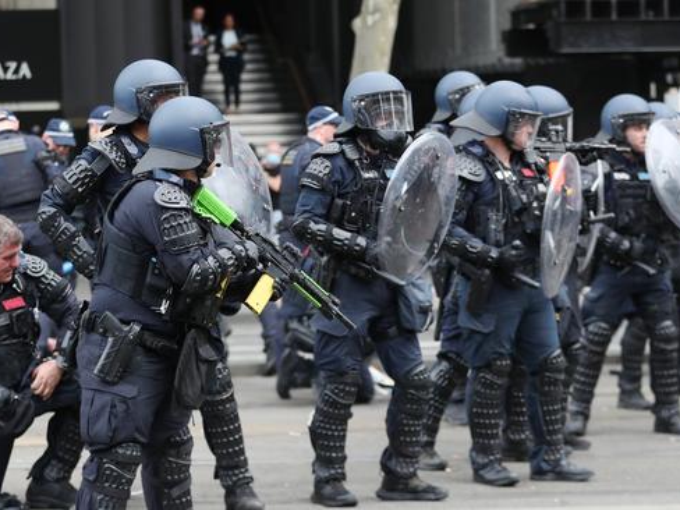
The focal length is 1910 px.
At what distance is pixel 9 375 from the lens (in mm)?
8482

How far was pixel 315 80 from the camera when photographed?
78.4 ft

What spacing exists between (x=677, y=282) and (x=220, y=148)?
5.03 meters

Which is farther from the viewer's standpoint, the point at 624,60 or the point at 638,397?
the point at 624,60

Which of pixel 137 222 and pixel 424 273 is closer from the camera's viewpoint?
pixel 137 222

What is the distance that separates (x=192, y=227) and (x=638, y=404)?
547 centimetres

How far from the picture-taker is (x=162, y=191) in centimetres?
695

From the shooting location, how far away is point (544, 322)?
9254 mm

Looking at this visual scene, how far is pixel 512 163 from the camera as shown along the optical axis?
9.26 m

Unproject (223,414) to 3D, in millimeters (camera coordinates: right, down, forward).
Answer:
(-508, 697, 8352)

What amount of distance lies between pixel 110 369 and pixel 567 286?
4.01 m

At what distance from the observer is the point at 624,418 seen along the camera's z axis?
37.7 ft

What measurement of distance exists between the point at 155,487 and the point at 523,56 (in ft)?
45.0

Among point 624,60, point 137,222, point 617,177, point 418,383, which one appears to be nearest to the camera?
point 137,222

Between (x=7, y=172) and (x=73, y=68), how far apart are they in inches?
301

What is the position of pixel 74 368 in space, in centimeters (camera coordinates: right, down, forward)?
(-116, 50, 832)

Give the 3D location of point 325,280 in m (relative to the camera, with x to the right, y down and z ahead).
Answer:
(-0.07, 0.12, 8.71)

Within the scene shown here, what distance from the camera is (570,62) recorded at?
829 inches

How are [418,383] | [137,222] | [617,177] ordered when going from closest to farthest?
[137,222] → [418,383] → [617,177]

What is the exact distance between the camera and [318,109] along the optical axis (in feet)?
40.3

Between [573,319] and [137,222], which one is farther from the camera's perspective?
[573,319]

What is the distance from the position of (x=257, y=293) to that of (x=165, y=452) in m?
0.72

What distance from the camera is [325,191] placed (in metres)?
8.65
